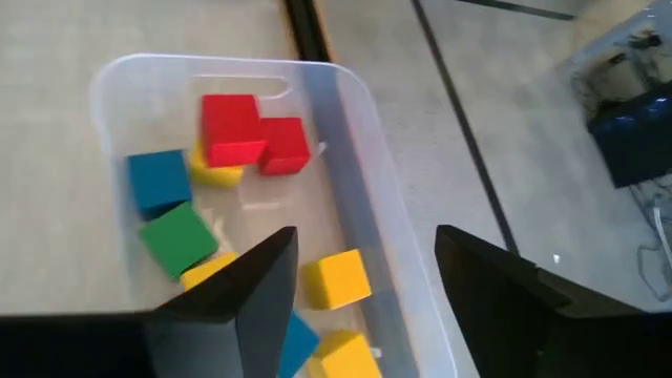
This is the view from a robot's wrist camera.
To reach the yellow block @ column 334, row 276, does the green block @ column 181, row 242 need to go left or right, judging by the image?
Right

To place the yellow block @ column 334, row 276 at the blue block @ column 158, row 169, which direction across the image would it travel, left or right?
Left

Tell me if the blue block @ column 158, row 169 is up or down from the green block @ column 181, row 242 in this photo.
Up

